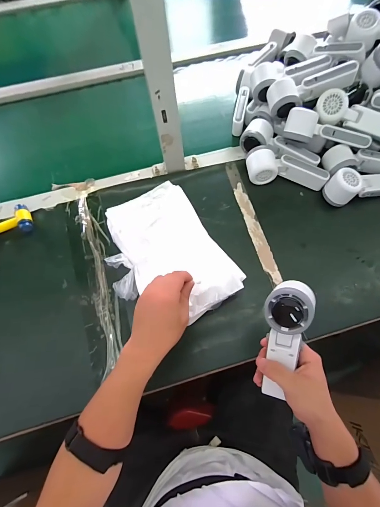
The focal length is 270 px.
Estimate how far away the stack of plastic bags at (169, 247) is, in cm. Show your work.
Edges: (110, 207), (195, 322)
Real size: about 25.2 cm
Apparent size = sqrt((195 - 110)^2 + (322 - 207)^2) = 143 px
Depth = focal length * real size / apparent size = 270 * 25.2 / 143 = 47.6 cm
